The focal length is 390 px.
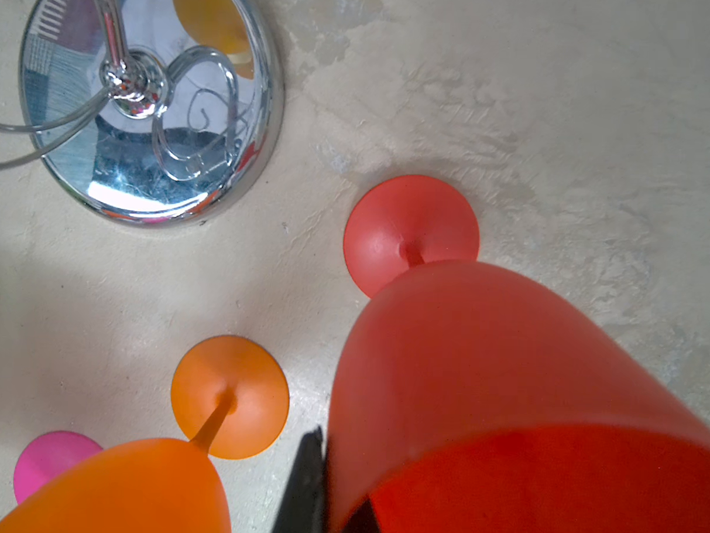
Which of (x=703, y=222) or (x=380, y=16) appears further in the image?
(x=703, y=222)

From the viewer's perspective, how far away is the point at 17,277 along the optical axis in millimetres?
235

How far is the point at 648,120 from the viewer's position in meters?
0.224

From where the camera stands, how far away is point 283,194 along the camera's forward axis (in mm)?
228

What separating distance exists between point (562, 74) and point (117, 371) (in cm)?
31.1

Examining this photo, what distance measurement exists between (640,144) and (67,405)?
1.229ft

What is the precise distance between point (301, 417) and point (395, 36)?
0.712ft

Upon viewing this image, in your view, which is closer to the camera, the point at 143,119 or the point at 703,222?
the point at 143,119

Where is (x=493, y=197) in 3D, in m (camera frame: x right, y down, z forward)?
(0.077, -0.038, 0.230)

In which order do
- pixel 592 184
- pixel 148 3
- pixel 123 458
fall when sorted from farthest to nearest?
1. pixel 592 184
2. pixel 148 3
3. pixel 123 458

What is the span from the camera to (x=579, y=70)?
0.718 feet

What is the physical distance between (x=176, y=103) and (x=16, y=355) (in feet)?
0.619

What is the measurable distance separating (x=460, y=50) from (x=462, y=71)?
1.1 centimetres

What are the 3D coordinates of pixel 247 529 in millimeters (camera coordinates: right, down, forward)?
(-71, 158, 263)

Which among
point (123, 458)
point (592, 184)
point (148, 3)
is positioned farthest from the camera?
point (592, 184)

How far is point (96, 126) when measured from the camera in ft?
0.655

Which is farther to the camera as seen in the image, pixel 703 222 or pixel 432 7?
pixel 703 222

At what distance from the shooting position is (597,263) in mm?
237

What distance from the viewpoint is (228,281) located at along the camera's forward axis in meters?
0.237

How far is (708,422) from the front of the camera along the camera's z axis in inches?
9.98

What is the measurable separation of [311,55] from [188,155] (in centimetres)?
8.6

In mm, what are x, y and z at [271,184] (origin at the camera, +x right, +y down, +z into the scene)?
(-50, -45, 227)

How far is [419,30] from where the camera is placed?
21.4cm
